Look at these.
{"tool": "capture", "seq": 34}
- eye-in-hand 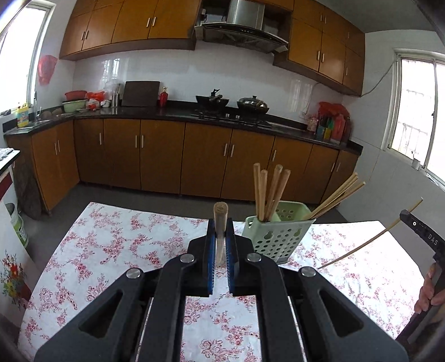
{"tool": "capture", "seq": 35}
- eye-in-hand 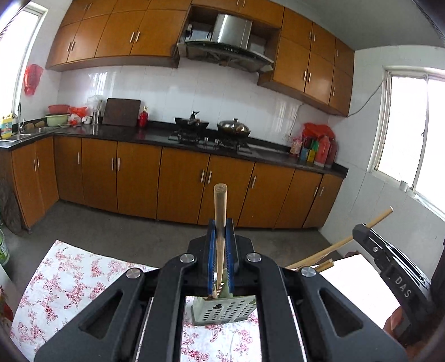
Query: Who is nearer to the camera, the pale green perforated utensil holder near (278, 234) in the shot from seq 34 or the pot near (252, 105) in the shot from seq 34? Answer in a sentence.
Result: Comparing the pale green perforated utensil holder near (278, 234) in the shot from seq 34 with the pot near (252, 105) in the shot from seq 34, the nearer to the camera is the pale green perforated utensil holder.
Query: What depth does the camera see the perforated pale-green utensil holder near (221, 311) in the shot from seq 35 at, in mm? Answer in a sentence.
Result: Measured from the camera, the perforated pale-green utensil holder near (221, 311) in the shot from seq 35 is 251 millimeters away.
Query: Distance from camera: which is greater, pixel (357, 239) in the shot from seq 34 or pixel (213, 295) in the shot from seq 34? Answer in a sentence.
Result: As for pixel (357, 239) in the shot from seq 34 and pixel (213, 295) in the shot from seq 34, the farther away is pixel (357, 239) in the shot from seq 34.
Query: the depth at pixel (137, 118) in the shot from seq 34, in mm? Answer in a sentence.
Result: The distance between the camera and pixel (137, 118) in the shot from seq 34 comes out to 1196 millimeters.
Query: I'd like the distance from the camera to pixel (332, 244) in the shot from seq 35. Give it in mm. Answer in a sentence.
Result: As far as I can tell, pixel (332, 244) in the shot from seq 35 is 1644 millimeters from the camera.
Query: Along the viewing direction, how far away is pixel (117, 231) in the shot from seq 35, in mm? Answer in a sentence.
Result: Looking through the camera, pixel (117, 231) in the shot from seq 35 is about 1219 millimeters away.
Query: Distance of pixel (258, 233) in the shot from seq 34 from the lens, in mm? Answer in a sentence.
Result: The range from the camera to pixel (258, 233) in the shot from seq 34 is 286 millimeters.
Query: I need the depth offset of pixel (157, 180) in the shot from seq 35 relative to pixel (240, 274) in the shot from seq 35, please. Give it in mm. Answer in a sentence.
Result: Pixel (157, 180) in the shot from seq 35 is farther from the camera than pixel (240, 274) in the shot from seq 35 by 1239 millimeters.
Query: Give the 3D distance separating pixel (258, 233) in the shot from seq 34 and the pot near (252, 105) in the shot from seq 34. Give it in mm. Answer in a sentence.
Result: The estimated distance from the pot near (252, 105) in the shot from seq 34 to pixel (258, 233) in the shot from seq 34 is 1381 millimeters.
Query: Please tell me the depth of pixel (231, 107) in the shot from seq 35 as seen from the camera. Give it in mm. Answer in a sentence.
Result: From where the picture was taken, pixel (231, 107) in the shot from seq 35 is about 1715 millimeters away.
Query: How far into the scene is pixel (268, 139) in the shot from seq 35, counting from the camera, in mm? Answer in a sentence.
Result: The camera is separated from pixel (268, 139) in the shot from seq 35 by 1908 millimeters.
